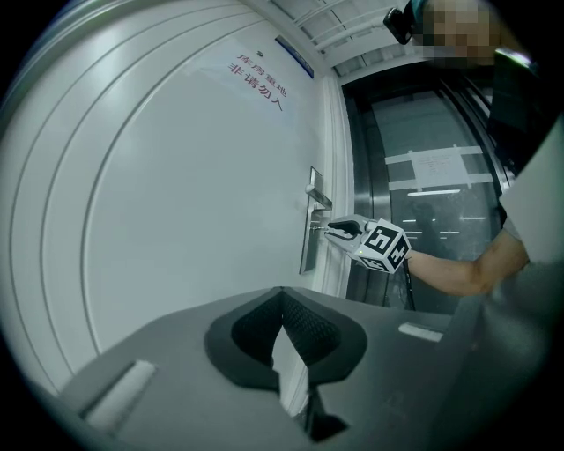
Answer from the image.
Q1. Point to the lock plate, then give the depth in millimeters.
A1. (308, 251), 372 millimeters

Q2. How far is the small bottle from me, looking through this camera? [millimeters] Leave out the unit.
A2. can't see any small bottle

